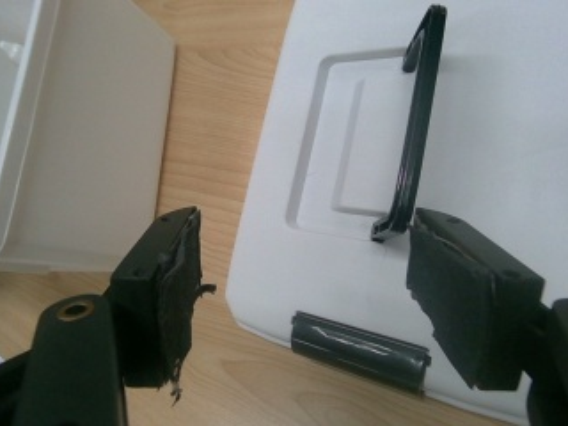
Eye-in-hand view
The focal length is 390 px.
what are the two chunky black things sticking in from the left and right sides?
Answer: they're the gripper's fingers, with worn dark pads on them.
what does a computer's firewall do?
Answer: blocks unwanted network traffic
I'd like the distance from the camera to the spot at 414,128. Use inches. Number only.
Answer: 6.5
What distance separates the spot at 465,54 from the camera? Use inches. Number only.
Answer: 7.9
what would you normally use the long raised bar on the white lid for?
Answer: lifting or carrying it
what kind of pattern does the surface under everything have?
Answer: it has a light brown wood grain pattern.
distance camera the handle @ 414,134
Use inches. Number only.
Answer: 6.5
